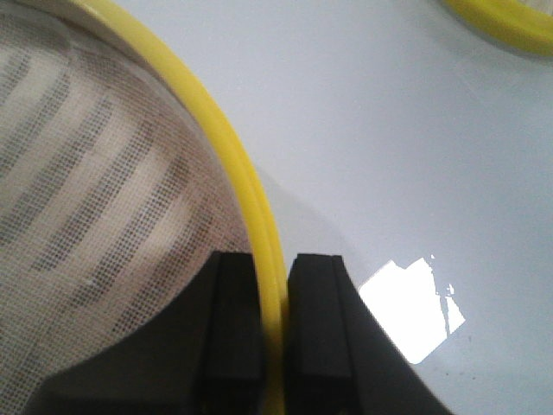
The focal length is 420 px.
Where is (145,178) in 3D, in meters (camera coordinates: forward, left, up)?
(0.150, 0.047, 0.003)

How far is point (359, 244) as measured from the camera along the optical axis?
0.802ft

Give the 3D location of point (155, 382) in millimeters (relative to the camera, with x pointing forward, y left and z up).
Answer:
(63, 18, -29)

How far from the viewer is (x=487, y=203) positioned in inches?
10.21

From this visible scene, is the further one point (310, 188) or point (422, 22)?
point (422, 22)

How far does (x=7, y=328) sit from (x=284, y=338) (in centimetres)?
10.7

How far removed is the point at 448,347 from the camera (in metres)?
0.241

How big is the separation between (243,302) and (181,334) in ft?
0.059

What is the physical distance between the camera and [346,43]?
10.46 inches

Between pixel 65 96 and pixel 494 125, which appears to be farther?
pixel 494 125

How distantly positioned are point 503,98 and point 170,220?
23.1cm

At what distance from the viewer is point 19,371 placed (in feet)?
0.459

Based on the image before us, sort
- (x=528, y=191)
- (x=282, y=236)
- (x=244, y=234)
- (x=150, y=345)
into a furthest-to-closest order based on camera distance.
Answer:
(x=528, y=191) > (x=282, y=236) > (x=244, y=234) > (x=150, y=345)

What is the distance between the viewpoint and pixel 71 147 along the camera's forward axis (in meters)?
0.149

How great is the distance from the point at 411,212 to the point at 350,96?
7.9cm

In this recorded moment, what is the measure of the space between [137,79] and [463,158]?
0.203 m

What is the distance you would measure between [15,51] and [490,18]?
0.251 metres

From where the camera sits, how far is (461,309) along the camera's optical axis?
24.5 cm

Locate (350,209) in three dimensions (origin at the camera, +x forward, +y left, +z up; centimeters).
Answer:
(24.8, -4.3, -1.3)

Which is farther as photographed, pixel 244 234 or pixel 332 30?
pixel 332 30

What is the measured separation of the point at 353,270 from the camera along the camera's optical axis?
242mm

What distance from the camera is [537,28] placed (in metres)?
0.258

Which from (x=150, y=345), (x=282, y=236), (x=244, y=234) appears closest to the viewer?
(x=150, y=345)
